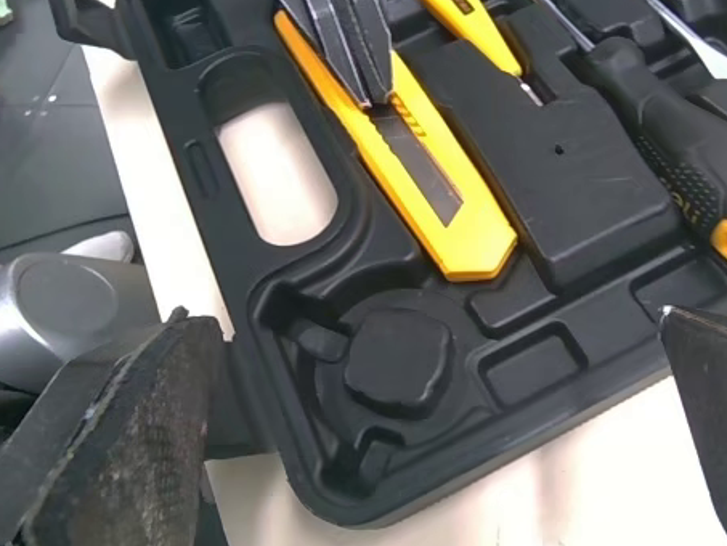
(1) At what distance from the camera does the point at (438,440) appear? (Unit: cm)
Solution: 15.5 cm
(2) Tell me which of the point at (292,113) and the point at (42,365) is more distant from the lens.
Solution: the point at (42,365)
(3) between the point at (286,214) and the point at (162,336) which is further from camera
Solution: the point at (286,214)
